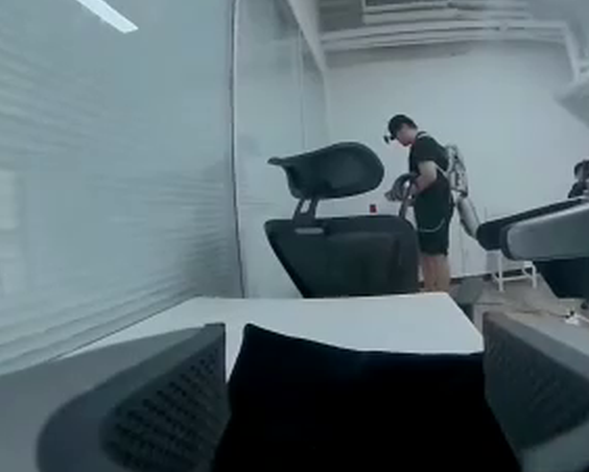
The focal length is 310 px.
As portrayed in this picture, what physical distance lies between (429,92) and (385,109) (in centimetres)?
53.1

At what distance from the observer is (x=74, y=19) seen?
433mm

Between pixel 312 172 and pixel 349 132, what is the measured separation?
8.415 ft

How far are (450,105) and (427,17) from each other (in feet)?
3.223

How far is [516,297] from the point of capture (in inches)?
96.01

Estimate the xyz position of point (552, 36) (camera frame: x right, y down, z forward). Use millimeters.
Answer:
(2788, -2076, 2245)

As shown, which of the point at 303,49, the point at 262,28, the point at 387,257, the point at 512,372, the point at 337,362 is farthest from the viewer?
the point at 303,49

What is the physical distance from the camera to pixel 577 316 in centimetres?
175.3

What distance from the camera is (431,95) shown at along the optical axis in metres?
2.935

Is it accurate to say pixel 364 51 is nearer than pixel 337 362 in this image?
No

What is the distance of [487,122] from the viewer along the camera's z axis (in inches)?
110.56

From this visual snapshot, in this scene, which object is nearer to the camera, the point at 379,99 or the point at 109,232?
the point at 109,232

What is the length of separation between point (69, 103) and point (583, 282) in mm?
725

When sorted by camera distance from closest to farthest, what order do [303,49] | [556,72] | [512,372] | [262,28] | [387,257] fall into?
[512,372]
[387,257]
[262,28]
[303,49]
[556,72]

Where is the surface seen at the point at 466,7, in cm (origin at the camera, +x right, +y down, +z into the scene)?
(173.4, -231.5, 235.3)

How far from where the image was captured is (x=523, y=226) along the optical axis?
0.169 meters

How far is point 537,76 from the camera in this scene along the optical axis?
2563 mm

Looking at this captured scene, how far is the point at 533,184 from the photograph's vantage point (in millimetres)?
2762

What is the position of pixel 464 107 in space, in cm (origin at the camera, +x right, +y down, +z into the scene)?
(181.9, -133.8, 285.5)

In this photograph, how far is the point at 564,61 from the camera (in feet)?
7.979

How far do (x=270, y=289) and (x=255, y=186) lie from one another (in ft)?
1.362

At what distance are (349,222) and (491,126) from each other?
302.0 cm
